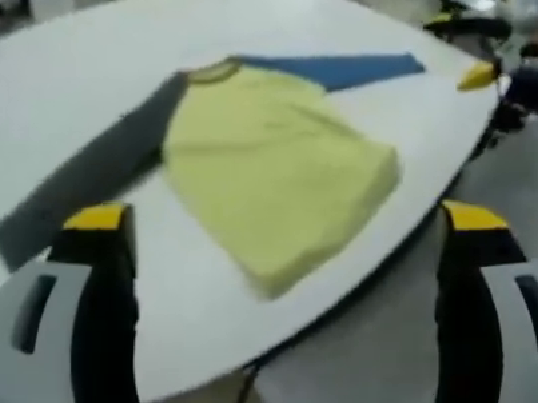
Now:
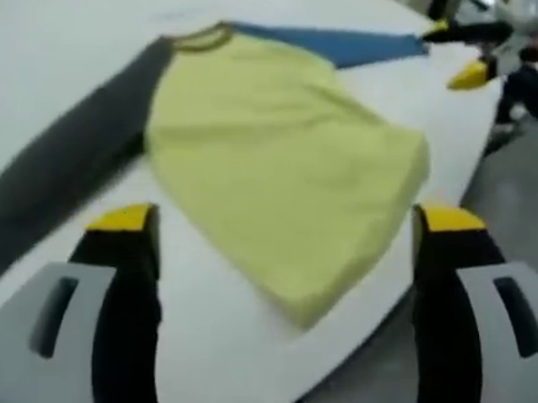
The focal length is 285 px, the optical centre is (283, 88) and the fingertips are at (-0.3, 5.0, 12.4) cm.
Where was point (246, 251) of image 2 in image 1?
[234, 238]
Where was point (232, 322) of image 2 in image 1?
[217, 290]
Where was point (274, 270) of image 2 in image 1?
[254, 252]
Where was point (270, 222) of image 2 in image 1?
[253, 216]
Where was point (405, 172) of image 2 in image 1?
[371, 178]
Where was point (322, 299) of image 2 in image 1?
[287, 275]
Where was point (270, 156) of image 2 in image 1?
[259, 166]
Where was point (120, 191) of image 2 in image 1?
[137, 193]
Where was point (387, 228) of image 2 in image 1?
[351, 223]
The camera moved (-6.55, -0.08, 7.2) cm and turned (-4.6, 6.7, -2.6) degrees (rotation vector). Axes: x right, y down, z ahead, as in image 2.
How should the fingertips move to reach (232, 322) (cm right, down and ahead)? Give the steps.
Same point in image 1: (217, 290)
Lens distortion: too large to triangulate
Depth by eye ~ 16.1 cm
Right of the camera ~ -3.9 cm
Down from the camera ~ 18.0 cm
Offset = (right, down, depth) - fingertips = (-3.9, 18.0, 16.1) - (-0.3, 5.0, 12.4) = (-3.6, 13.0, 3.7) cm
Between the fingers? no
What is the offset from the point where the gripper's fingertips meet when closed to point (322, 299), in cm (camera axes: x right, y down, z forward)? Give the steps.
Same point in image 1: (287, 275)
Lens distortion: too large to triangulate
Depth by eye ~ 17.8 cm
Right of the camera ~ 3.1 cm
Down from the camera ~ 16.7 cm
Offset = (right, down, depth) - fingertips = (3.1, 16.7, 17.8) - (-0.3, 5.0, 12.4) = (3.4, 11.7, 5.4) cm
Between the fingers? no
